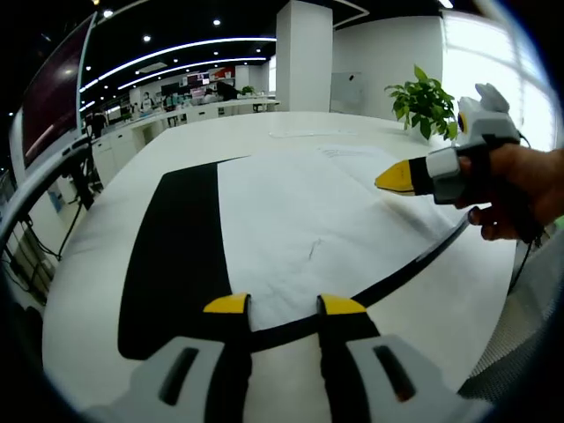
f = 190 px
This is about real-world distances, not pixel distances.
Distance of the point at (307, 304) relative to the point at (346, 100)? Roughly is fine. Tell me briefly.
roughly 3585mm
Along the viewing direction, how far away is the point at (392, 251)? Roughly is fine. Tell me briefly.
Roughly 147mm from the viewpoint.
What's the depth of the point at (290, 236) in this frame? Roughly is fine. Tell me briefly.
Looks like 170mm.
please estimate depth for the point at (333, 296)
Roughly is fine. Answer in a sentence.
Its depth is about 107mm.
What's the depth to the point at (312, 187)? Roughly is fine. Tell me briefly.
Looks like 239mm.
